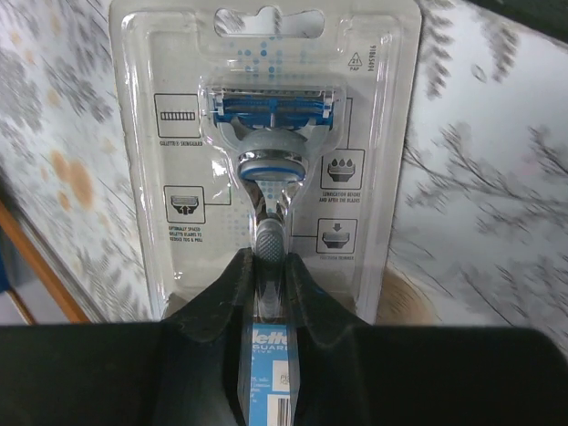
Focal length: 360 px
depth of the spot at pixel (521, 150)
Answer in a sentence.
I'd say 113 mm.
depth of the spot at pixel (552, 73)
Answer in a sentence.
I'd say 103 mm.
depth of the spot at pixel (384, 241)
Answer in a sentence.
I'd say 143 mm.
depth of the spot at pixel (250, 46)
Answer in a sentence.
I'd say 117 mm.
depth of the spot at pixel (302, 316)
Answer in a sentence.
I'd say 80 mm.
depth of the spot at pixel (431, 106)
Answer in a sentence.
I'd say 125 mm.
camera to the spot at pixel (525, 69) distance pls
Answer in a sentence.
The spot at pixel (525, 69) sits about 107 mm away.
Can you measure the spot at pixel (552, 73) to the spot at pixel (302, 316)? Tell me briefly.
About 99 mm.
